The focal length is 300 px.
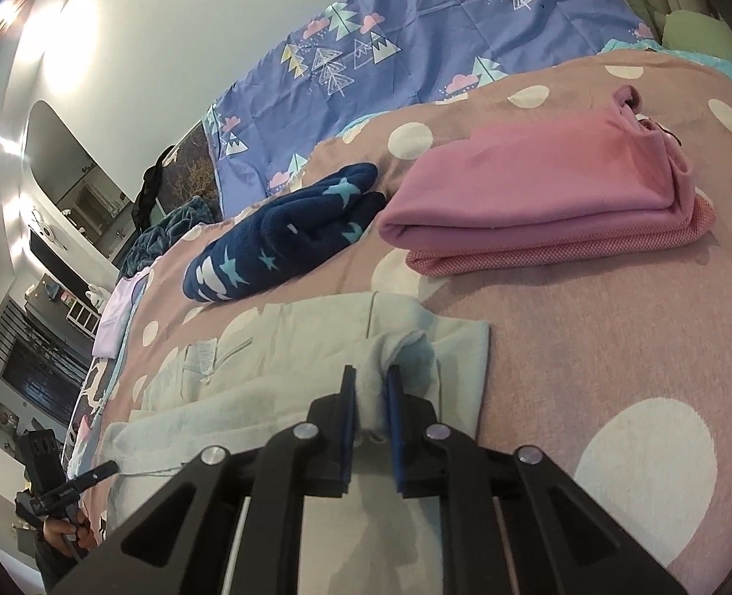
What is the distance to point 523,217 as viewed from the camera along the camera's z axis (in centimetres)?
12.5

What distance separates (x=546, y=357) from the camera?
112 mm

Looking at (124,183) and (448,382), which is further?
(124,183)

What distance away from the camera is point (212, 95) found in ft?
3.00

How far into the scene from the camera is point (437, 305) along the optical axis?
17.0 centimetres

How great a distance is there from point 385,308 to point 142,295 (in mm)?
816

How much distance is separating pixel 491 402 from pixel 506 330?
3.6cm

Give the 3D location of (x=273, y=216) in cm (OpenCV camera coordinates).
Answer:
(-9.9, -8.6, 30.1)

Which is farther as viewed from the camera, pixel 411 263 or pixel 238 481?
pixel 411 263

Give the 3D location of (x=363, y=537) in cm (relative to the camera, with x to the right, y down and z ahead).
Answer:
(-0.1, 10.2, 9.8)

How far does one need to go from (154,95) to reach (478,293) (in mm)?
1630

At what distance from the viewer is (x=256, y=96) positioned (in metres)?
0.80

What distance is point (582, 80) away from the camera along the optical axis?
0.895 feet

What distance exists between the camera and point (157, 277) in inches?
26.81

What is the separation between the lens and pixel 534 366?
0.11m

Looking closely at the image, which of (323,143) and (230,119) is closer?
(323,143)

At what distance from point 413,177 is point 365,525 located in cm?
19.6
